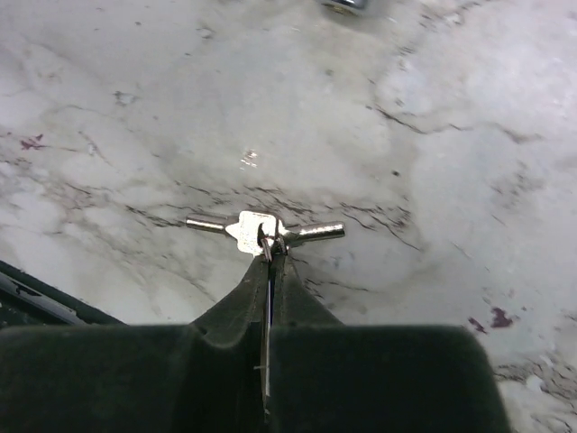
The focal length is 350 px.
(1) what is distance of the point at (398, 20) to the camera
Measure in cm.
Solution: Roughly 12 centimeters.
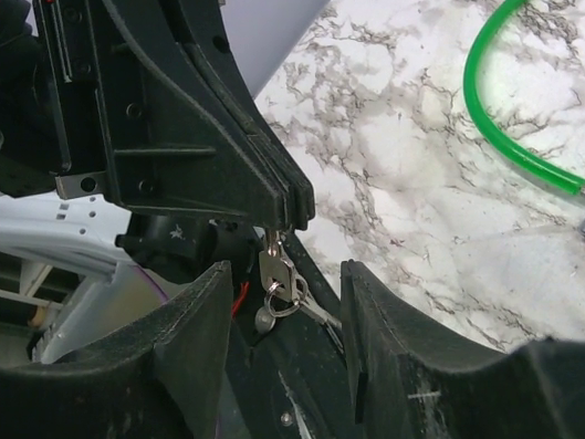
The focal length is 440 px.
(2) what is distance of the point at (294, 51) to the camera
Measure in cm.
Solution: Roughly 63 centimeters.
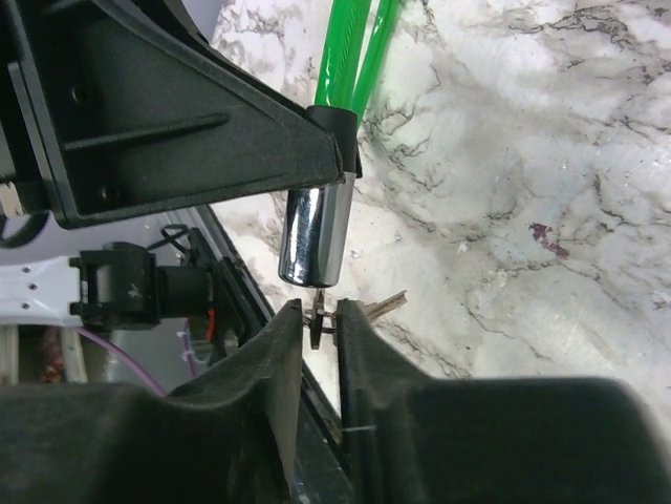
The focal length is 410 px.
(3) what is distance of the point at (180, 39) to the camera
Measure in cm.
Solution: Roughly 15 centimeters.
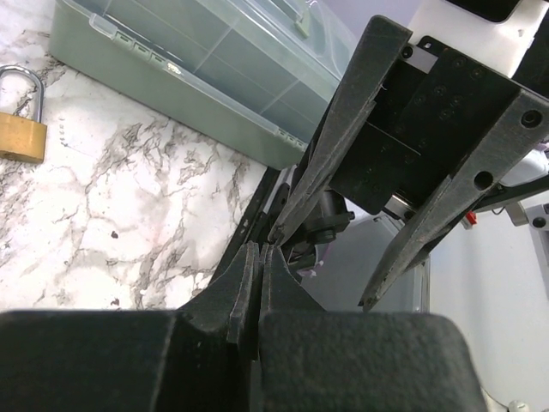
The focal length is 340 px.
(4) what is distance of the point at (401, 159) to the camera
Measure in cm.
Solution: Roughly 19 centimeters.
